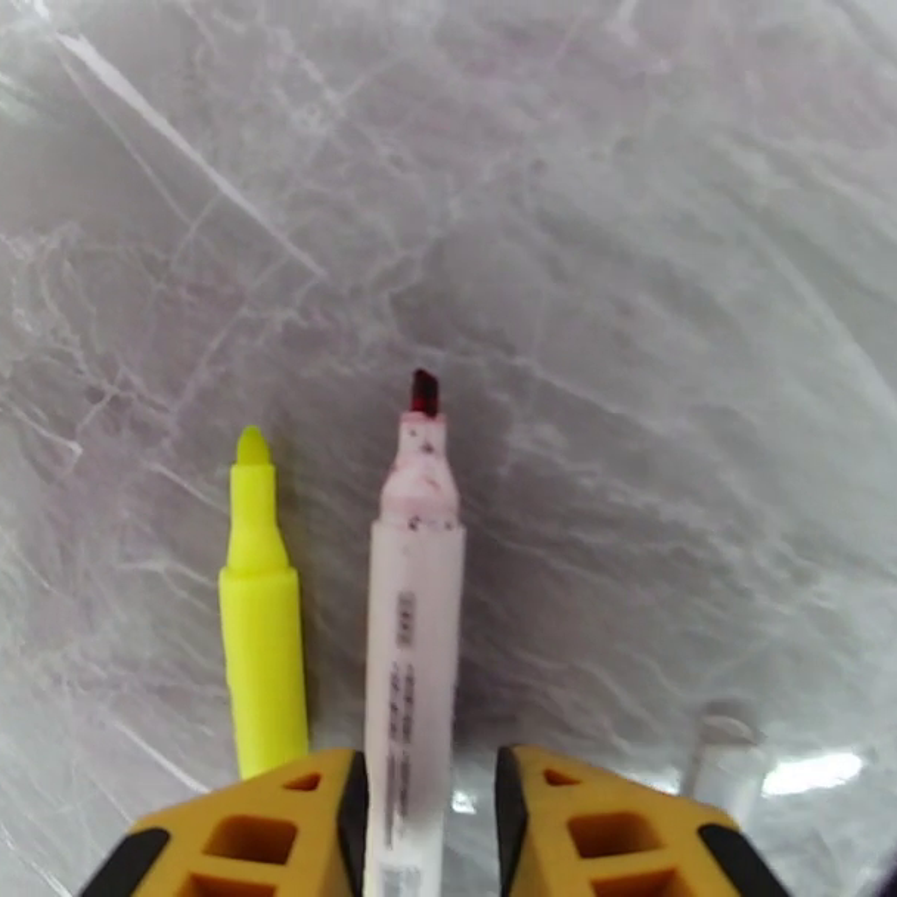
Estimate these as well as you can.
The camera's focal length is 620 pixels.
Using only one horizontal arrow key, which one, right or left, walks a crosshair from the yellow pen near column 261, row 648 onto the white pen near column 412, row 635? Right
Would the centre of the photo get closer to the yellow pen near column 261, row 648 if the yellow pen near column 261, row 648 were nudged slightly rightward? Yes
